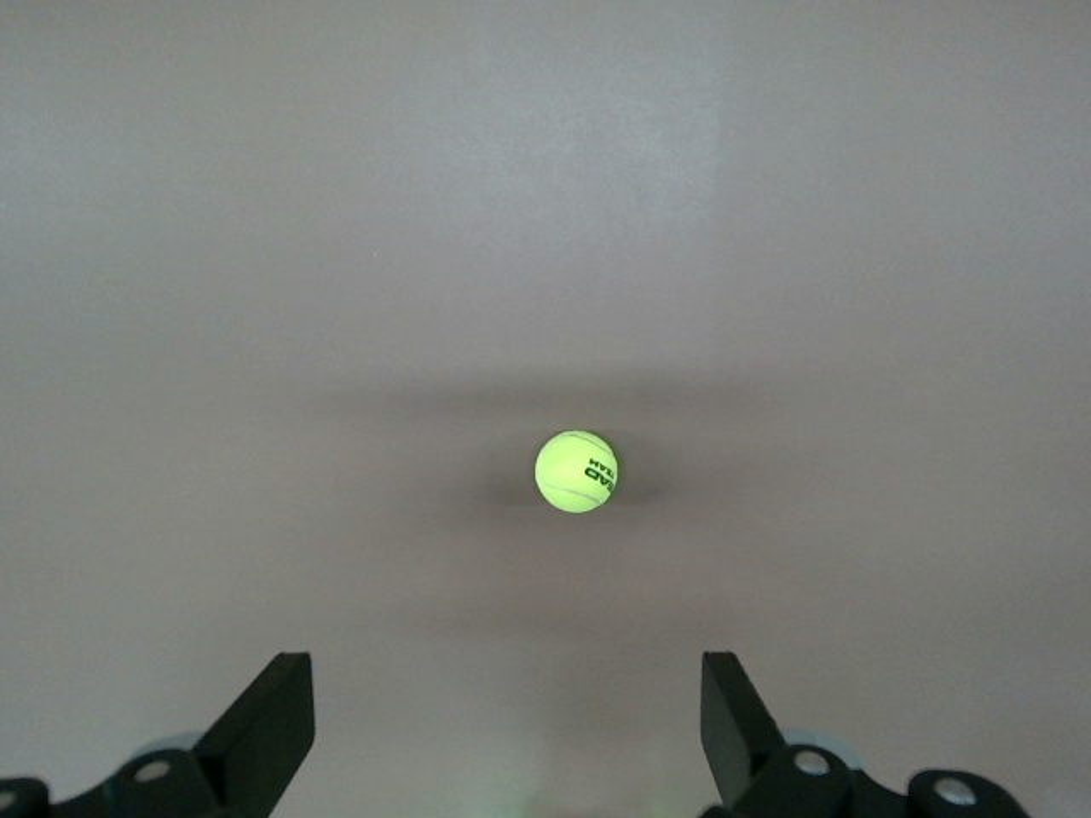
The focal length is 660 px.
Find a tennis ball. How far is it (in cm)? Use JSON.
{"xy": [577, 464], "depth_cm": 47.5}
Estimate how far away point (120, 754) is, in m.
0.64
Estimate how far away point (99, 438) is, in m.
0.55
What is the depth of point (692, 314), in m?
0.49
